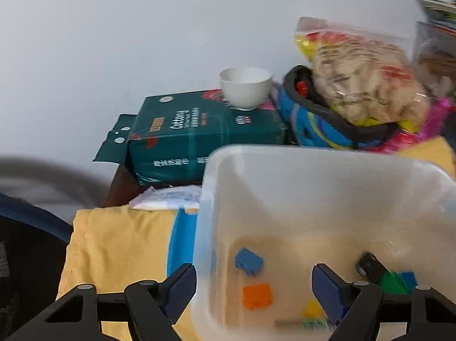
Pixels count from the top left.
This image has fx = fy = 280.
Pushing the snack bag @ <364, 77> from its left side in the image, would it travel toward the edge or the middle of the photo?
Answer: The edge
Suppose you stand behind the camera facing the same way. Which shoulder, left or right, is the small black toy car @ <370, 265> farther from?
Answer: Left
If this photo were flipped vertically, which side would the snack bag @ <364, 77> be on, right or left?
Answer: Right
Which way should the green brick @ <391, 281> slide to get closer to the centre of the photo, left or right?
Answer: Left
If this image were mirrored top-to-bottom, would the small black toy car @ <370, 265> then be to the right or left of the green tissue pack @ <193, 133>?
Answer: Right
